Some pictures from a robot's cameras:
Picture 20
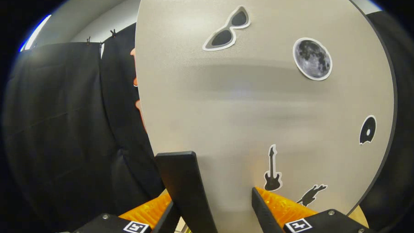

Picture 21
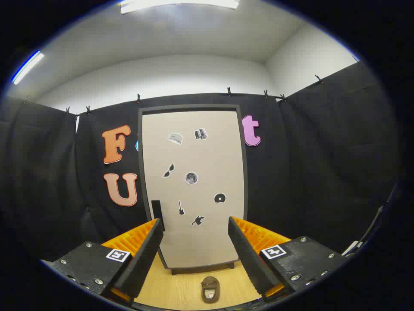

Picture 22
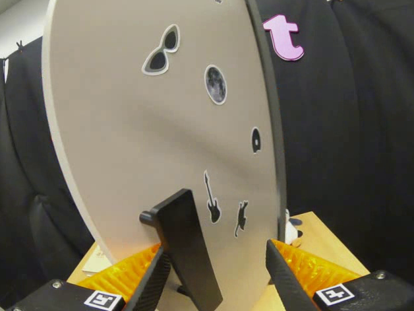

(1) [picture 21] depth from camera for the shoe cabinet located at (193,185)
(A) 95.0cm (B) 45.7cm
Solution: (B) 45.7cm
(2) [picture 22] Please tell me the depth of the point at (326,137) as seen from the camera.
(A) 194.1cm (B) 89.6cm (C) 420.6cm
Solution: (B) 89.6cm
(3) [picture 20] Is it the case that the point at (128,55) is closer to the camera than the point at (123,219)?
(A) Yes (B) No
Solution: (B) No
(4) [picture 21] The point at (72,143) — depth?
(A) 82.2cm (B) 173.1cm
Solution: (A) 82.2cm
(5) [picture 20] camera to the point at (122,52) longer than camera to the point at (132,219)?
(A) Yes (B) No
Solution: (A) Yes
